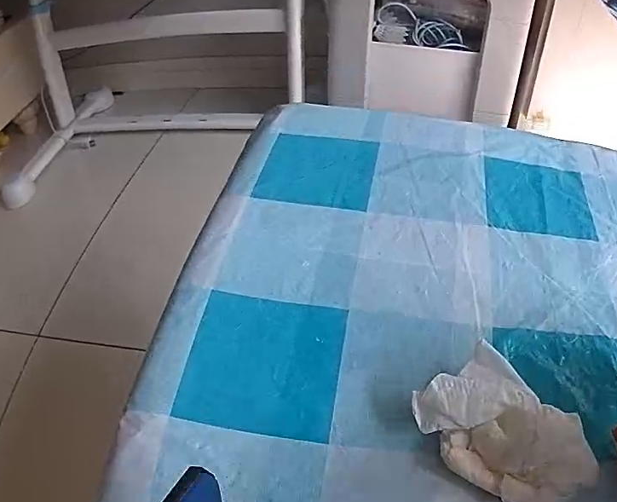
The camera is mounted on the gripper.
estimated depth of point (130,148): 1121 millimeters.
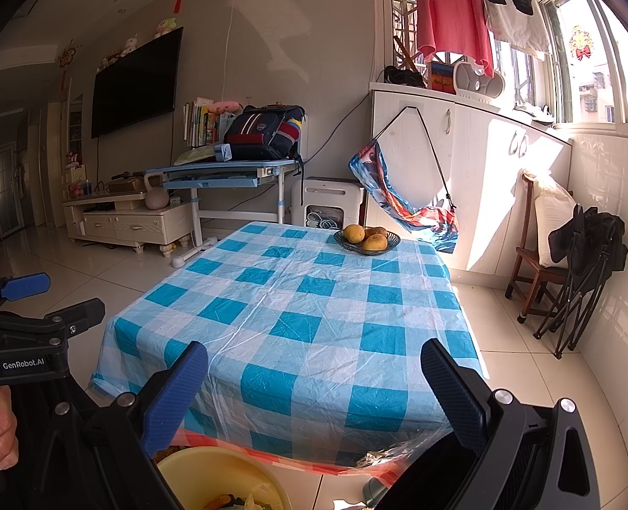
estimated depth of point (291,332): 312 millimeters.
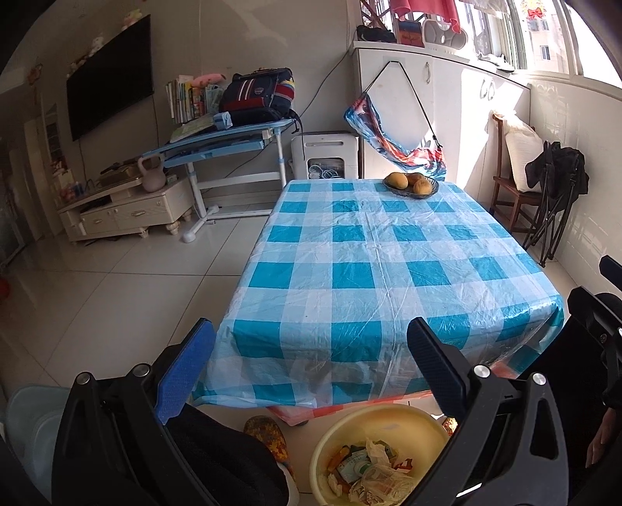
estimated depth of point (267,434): 427 millimeters.
